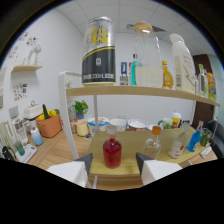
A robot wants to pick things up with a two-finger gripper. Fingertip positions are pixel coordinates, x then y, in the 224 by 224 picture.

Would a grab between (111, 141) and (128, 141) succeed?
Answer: No

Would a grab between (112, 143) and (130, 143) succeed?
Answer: No

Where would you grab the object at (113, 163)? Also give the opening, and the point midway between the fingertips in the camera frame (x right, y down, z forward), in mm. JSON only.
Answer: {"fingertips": [[95, 139], [128, 143]], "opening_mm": 63, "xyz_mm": [-1, 53, 153]}

